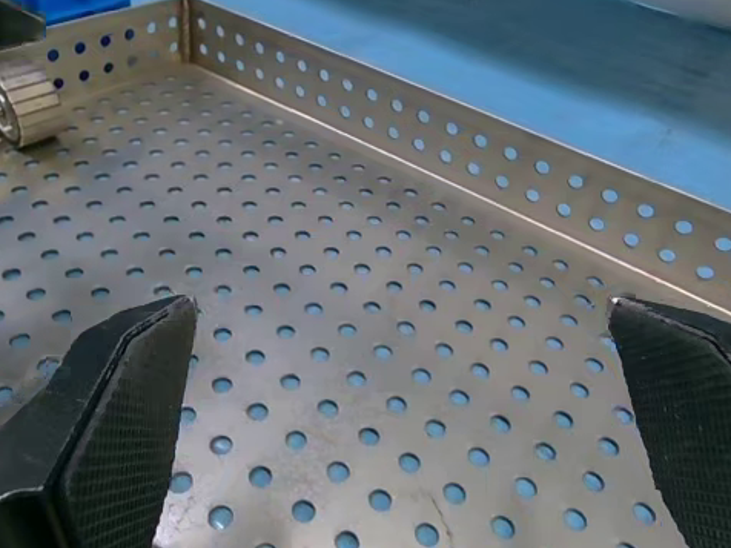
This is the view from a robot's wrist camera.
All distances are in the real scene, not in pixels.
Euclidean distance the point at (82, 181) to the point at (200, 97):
96 mm
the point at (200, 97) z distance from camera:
322 mm
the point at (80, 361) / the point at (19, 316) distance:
147 mm
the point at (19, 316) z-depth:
192 mm
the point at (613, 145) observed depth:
344 mm
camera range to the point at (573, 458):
185 mm
